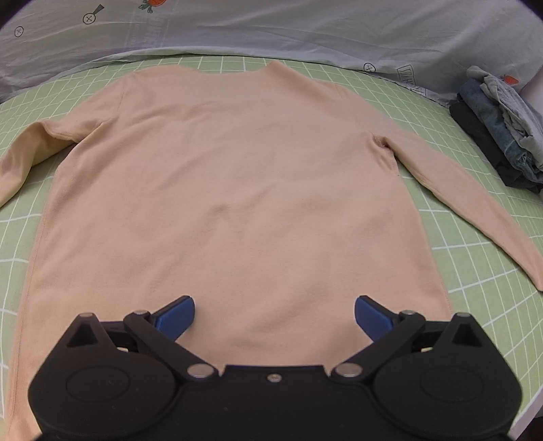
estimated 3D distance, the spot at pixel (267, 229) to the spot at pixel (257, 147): 100 mm
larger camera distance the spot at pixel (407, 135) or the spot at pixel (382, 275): the spot at pixel (407, 135)
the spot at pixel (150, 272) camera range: 162 mm
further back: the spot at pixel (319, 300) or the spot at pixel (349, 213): the spot at pixel (349, 213)
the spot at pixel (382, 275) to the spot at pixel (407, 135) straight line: 282 mm
